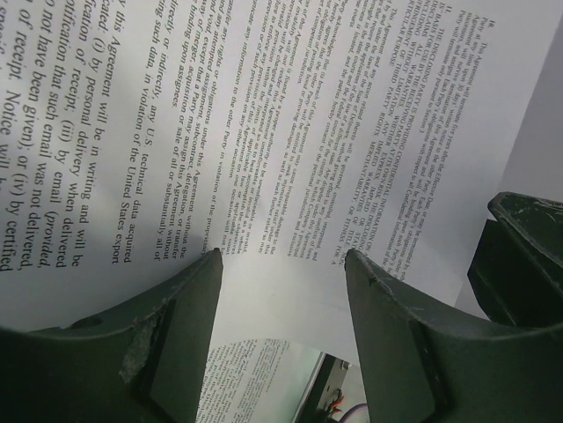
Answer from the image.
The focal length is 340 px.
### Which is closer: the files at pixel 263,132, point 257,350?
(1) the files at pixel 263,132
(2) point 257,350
(1) the files at pixel 263,132

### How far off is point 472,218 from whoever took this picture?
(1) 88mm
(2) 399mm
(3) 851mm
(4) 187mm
(4) 187mm

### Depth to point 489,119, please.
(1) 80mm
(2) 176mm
(2) 176mm

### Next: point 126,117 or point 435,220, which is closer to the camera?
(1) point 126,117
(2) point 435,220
(1) point 126,117

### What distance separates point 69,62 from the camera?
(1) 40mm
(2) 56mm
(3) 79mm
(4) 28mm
(3) 79mm

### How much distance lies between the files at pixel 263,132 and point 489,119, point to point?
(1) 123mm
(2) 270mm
(1) 123mm

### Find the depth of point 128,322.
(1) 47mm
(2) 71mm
(2) 71mm

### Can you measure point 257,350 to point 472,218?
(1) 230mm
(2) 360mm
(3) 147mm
(3) 147mm

